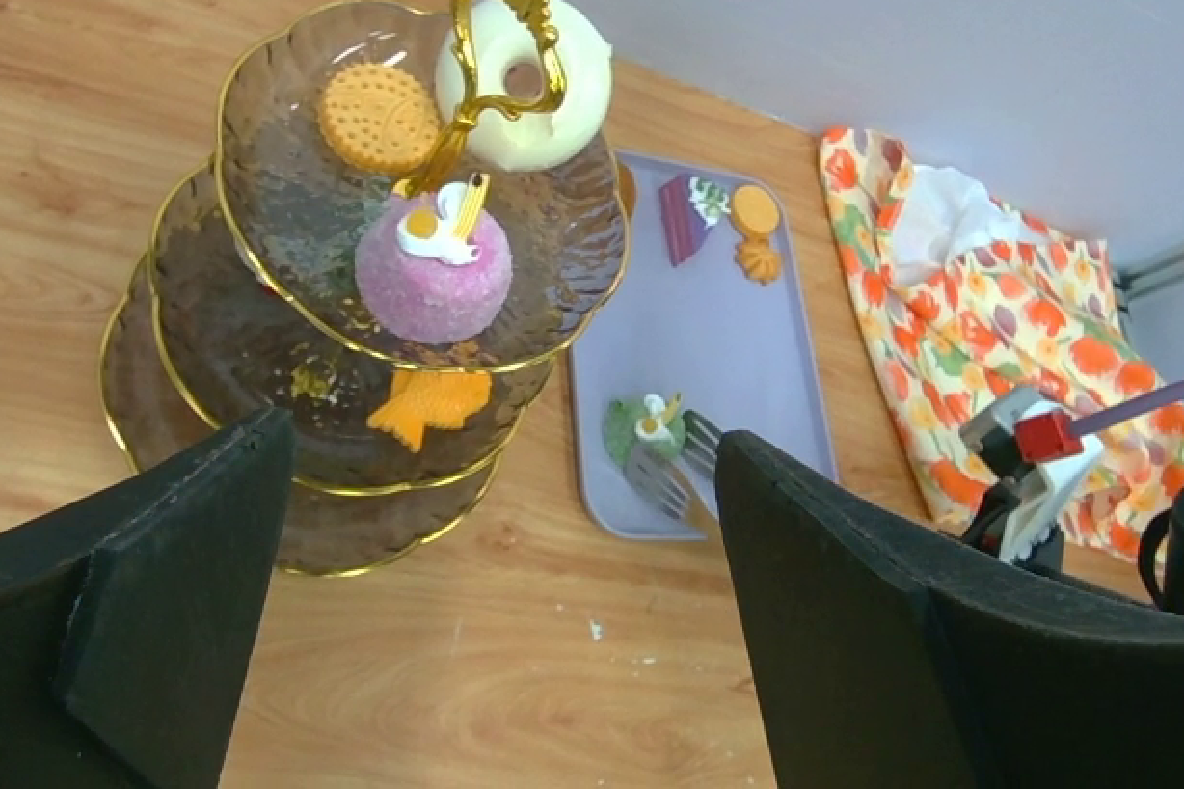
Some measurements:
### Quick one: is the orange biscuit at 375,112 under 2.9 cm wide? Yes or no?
no

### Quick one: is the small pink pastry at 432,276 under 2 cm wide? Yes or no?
no

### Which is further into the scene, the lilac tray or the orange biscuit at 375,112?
the lilac tray

